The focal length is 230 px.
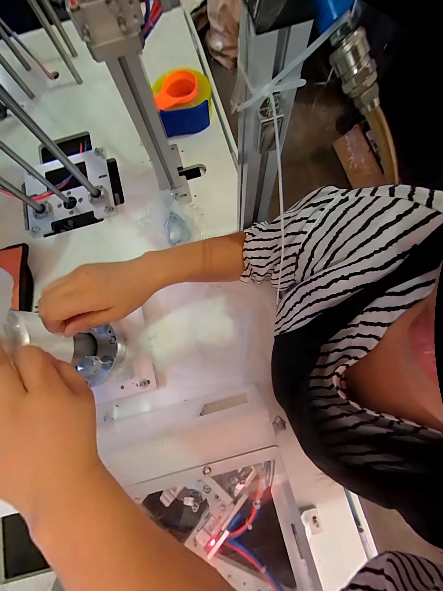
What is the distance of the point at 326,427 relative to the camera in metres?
0.27

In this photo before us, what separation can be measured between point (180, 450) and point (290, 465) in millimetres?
289

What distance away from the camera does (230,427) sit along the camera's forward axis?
0.817 feet

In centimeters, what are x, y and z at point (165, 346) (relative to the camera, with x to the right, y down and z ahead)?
(-11.2, 10.2, 45.3)

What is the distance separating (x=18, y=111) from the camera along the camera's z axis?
1.088ft

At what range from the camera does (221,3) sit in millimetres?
1390

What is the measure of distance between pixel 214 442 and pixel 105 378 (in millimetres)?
278

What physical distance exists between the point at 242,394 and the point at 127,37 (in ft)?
1.66

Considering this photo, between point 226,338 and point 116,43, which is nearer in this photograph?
point 116,43

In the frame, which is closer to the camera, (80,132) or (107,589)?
(107,589)

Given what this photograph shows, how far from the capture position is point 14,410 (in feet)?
0.54

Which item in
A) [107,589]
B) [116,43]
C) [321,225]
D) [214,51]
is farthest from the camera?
[214,51]

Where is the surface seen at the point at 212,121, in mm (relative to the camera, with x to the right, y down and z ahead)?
(-22, -417, 550)

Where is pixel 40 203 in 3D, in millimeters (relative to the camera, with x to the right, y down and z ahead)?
(-411, -210, 520)

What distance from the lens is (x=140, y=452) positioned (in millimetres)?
247

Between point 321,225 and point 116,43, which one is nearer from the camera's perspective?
point 321,225

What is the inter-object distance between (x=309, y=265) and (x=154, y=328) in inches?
12.86

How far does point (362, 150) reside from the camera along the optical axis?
130.4 centimetres

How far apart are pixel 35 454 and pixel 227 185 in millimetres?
551

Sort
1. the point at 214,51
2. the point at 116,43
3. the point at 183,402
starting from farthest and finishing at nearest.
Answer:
1. the point at 214,51
2. the point at 183,402
3. the point at 116,43

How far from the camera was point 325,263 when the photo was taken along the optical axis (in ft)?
0.76

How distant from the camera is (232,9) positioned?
1.36 meters

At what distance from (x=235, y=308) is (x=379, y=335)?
0.908 feet
